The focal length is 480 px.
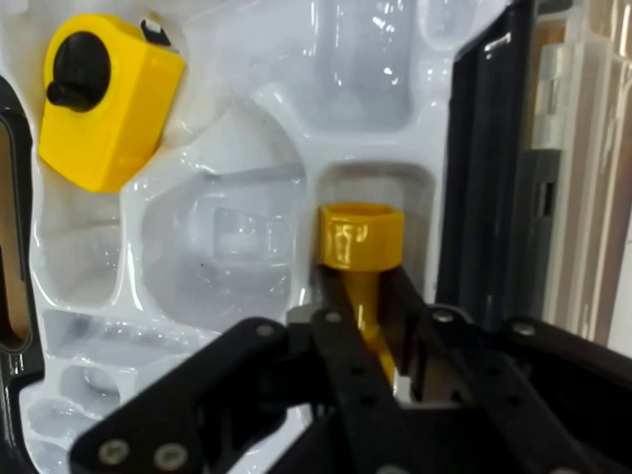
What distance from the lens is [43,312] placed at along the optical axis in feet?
0.610

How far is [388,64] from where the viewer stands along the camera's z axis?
17.1cm

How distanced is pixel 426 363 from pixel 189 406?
0.067 m

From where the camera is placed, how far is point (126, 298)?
7.11 inches

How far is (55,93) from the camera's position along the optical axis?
16.5 cm

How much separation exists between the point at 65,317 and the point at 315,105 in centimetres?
13.0

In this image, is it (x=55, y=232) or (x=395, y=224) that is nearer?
(x=395, y=224)

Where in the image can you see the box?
[479, 197]

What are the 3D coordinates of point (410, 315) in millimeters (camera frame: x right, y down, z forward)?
(27, 22, 141)

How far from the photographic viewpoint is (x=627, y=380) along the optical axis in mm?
106

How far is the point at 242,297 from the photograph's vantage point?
7.36 inches

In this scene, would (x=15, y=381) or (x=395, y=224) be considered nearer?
(x=395, y=224)

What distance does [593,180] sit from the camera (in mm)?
187

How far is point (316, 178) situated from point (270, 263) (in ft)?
0.139

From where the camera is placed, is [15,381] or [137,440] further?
[15,381]

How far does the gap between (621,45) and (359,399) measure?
16.1cm

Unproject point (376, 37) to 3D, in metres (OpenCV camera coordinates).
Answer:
(0.021, -0.069, 0.170)

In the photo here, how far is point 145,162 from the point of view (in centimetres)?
18.2
